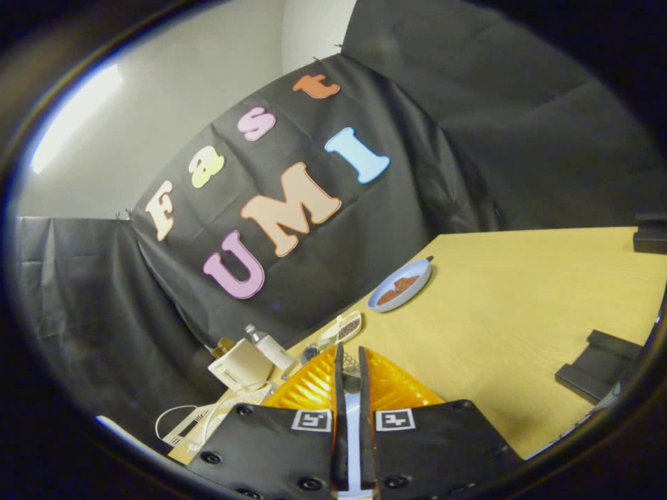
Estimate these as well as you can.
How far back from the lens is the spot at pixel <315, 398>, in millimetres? 82 mm
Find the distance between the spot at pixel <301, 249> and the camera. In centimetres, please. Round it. 98 cm
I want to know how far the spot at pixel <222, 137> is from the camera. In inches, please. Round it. 39 in
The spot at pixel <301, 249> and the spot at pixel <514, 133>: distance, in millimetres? 995 mm
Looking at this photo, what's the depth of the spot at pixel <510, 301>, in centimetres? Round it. 22 cm
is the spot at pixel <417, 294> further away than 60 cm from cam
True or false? false
